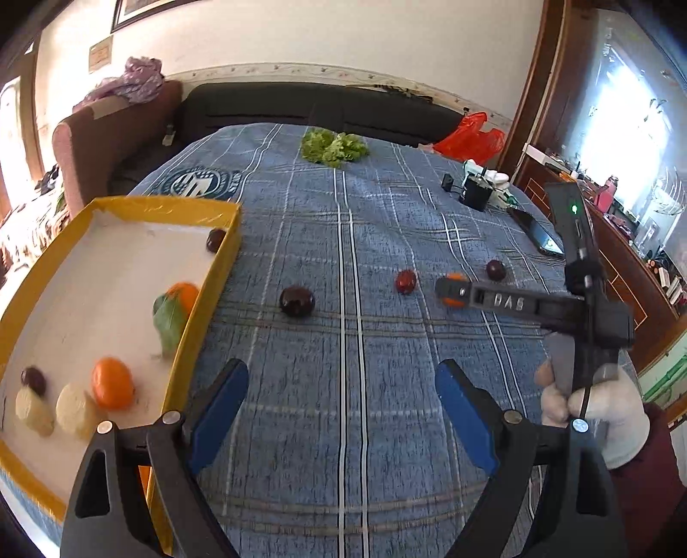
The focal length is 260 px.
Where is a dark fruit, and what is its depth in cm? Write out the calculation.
Position in the image: (296, 301)
Opposite edges: (279, 301), (314, 301)
Size in pixels = 314 - 279 = 35 px
Actual size ≈ 2.9 cm
Distance from the camera = focal length × actual size / size in pixels = 260 × 2.9 / 35 = 21.5 cm
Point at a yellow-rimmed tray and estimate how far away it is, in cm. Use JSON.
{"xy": [139, 233], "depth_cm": 24.4}
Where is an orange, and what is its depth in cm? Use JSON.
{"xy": [187, 291], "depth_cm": 17.7}
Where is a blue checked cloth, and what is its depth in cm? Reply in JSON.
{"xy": [342, 456], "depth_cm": 14.6}
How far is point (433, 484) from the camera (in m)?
0.135
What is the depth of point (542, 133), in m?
0.951
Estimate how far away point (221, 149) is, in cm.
45.3
